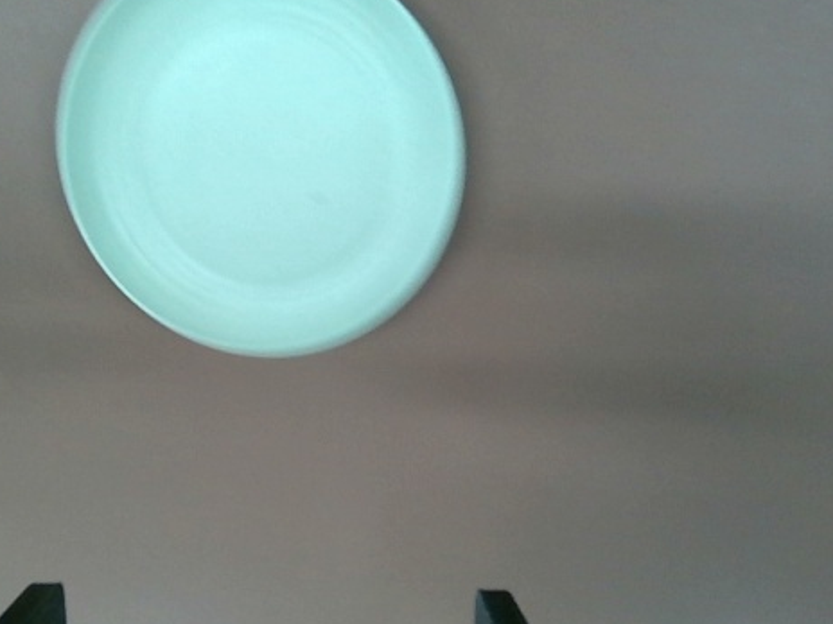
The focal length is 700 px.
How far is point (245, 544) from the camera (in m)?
0.52
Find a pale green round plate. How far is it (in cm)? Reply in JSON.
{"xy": [264, 140], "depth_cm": 40.3}
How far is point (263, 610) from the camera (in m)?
0.54
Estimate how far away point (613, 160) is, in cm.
39.0
